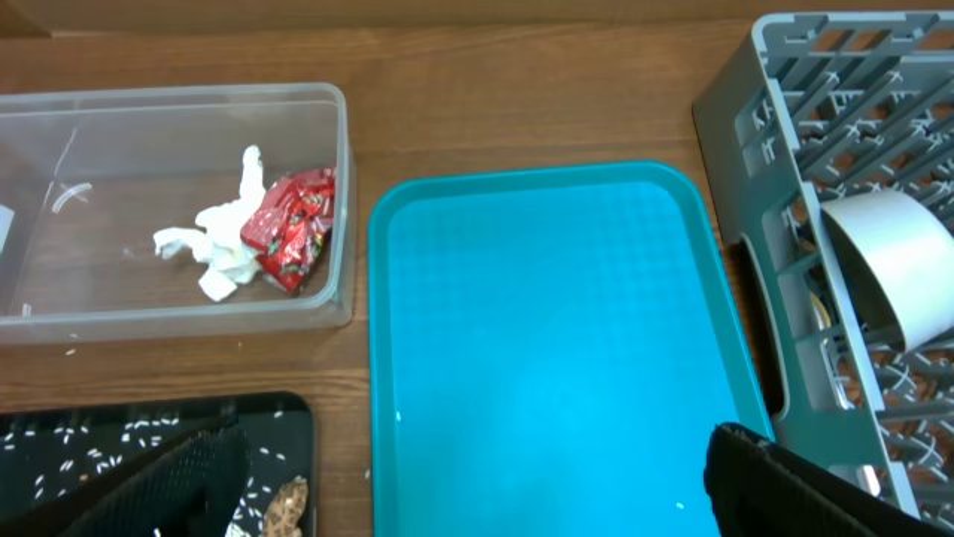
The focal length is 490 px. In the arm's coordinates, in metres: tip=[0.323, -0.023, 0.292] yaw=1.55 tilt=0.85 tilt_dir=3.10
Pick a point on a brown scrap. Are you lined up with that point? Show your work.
Brown scrap: pixel (283, 506)
Where the gripper would land if lowered straight down: (466, 461)
Error right in the image ≈ -0.125 m
Error up in the image ≈ -0.032 m
Image right, in the arm's axes = (cos(yaw), sin(yaw)) = (cos(1.55), sin(1.55)) = (0.021, 1.000)
Image up, in the arm's axes = (-sin(yaw), cos(yaw)) = (-1.000, 0.021)
Move = error right × image right + error up × image up = -0.125 × (0.021, 1.000) + (-0.032) × (-1.000, 0.021) = (0.029, -0.126) m
New position = tip + move = (0.323, -0.023) + (0.029, -0.126) = (0.352, -0.149) m
Length of the move = √(0.029² + (-0.126)²) = 0.129 m
Lined up (within 0.02 m)? 0.129 ≥ 0.02, so no
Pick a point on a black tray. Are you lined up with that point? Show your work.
Black tray: pixel (149, 425)
Where the gripper would land if lowered straight down: (466, 461)
Error right in the image ≈ -0.250 m
Error up in the image ≈ 0.022 m
Image right, in the arm's axes = (cos(yaw), sin(yaw)) = (cos(1.55), sin(1.55)) = (0.021, 1.000)
Image up, in the arm's axes = (-sin(yaw), cos(yaw)) = (-1.000, 0.021)
Move = error right × image right + error up × image up = -0.250 × (0.021, 1.000) + 0.022 × (-1.000, 0.021) = (-0.027, -0.250) m
New position = tip + move = (0.323, -0.023) + (-0.027, -0.250) = (0.296, -0.273) m
Length of the move = √((-0.027)² + (-0.250)²) = 0.251 m
Lined up (within 0.02 m)? 0.251 ≥ 0.02, so no
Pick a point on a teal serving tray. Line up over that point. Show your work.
Teal serving tray: pixel (552, 343)
Where the gripper would land if lowered straight down: (466, 461)
Error right in the image ≈ 0.069 m
Error up in the image ≈ 0.092 m
Image right, in the arm's axes = (cos(yaw), sin(yaw)) = (cos(1.55), sin(1.55)) = (0.021, 1.000)
Image up, in the arm's axes = (-sin(yaw), cos(yaw)) = (-1.000, 0.021)
Move = error right × image right + error up × image up = 0.069 × (0.021, 1.000) + 0.092 × (-1.000, 0.021) = (-0.091, 0.071) m
New position = tip + move = (0.323, -0.023) + (-0.091, 0.071) = (0.232, 0.048) m
Length of the move = √((-0.091)² + 0.071²) = 0.115 m
Lined up already (within 0.02 m)? 0.115 ≥ 0.02, so no
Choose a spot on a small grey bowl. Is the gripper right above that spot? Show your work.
Small grey bowl: pixel (892, 261)
Where the gripper would land if lowered straight down: (466, 461)
Error right in the image ≈ 0.263 m
Error up in the image ≈ 0.115 m
Image right, in the arm's axes = (cos(yaw), sin(yaw)) = (cos(1.55), sin(1.55)) = (0.021, 1.000)
Image up, in the arm's axes = (-sin(yaw), cos(yaw)) = (-1.000, 0.021)
Move = error right × image right + error up × image up = 0.263 × (0.021, 1.000) + 0.115 × (-1.000, 0.021) = (-0.109, 0.265) m
New position = tip + move = (0.323, -0.023) + (-0.109, 0.265) = (0.214, 0.242) m
Length of the move = √((-0.109)² + 0.265²) = 0.287 m
Lined up (within 0.02 m)? 0.287 ≥ 0.02, so no
